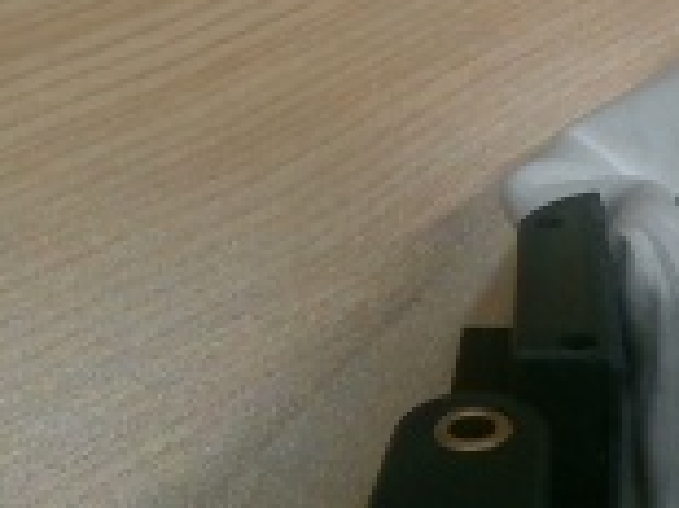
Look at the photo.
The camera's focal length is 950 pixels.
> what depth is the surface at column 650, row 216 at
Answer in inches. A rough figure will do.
4
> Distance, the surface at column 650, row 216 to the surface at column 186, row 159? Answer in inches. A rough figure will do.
3
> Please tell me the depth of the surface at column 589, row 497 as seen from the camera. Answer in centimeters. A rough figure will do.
7
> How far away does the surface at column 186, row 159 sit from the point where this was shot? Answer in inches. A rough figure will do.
5
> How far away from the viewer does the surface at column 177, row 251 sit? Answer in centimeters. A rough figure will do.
13
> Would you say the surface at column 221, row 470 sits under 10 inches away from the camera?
yes
